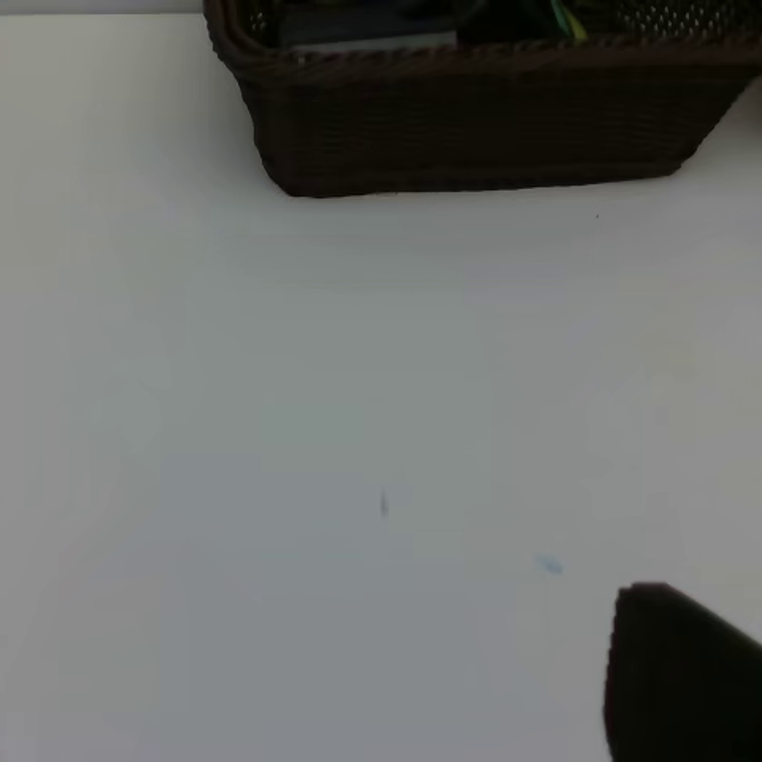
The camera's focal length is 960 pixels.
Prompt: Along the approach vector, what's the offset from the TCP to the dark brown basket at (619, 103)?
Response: 39.8 cm

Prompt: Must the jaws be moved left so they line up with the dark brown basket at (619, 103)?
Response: no

